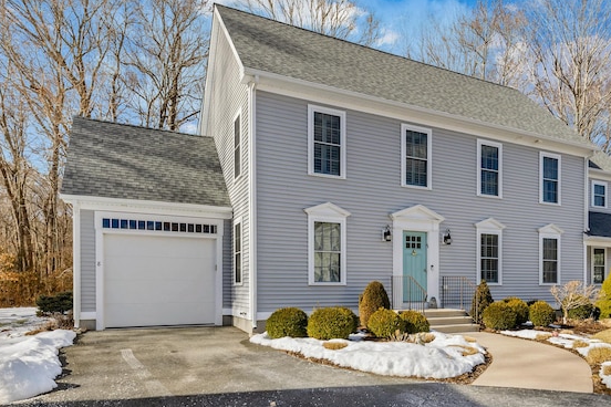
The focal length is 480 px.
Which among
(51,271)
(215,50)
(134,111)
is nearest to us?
(215,50)

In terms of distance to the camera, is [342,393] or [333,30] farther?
[333,30]

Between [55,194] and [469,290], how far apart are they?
17.1 metres

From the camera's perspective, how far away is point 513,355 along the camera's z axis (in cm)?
842

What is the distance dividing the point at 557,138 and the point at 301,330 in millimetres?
10556

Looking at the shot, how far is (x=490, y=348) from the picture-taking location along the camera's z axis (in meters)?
9.04

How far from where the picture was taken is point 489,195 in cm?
1385

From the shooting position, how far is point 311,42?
13601mm

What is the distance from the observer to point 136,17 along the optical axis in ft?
77.0

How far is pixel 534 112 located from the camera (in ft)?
53.5

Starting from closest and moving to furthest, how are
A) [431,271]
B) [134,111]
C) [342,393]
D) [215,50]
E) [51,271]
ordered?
[342,393], [431,271], [215,50], [51,271], [134,111]

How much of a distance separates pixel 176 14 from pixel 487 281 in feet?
64.6

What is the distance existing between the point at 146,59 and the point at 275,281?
17.8 metres

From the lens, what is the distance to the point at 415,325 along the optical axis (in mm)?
9538

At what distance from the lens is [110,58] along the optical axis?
2306 cm

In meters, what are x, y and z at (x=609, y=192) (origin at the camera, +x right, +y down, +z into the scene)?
(12.13, -0.42, 18.78)

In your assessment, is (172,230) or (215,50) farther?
(215,50)

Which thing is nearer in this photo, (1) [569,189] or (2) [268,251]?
(2) [268,251]

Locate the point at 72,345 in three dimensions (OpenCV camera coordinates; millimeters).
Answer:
(-4212, 2571, 8890)

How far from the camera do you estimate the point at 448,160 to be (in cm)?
1317

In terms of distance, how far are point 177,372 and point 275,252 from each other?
409cm

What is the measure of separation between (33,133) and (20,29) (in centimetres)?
424

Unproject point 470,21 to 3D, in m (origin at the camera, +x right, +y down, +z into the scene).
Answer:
(9.50, -10.45, 27.07)
